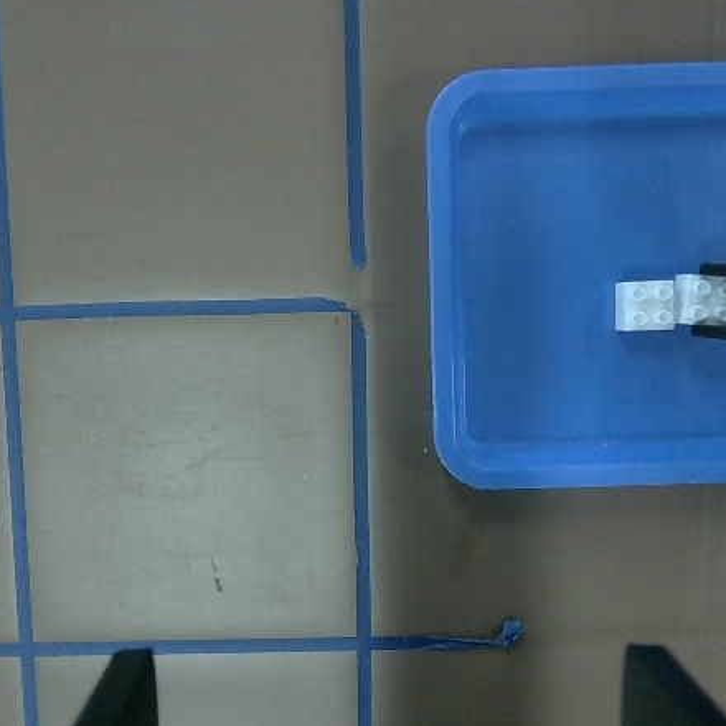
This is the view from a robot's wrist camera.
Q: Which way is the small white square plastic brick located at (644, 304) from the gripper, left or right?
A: right
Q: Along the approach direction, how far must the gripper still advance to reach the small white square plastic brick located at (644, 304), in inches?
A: ~13.7 in
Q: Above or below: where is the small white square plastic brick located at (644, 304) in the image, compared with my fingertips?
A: above
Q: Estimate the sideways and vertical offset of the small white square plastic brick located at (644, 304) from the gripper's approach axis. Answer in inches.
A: right 7.3 in, up 2.7 in
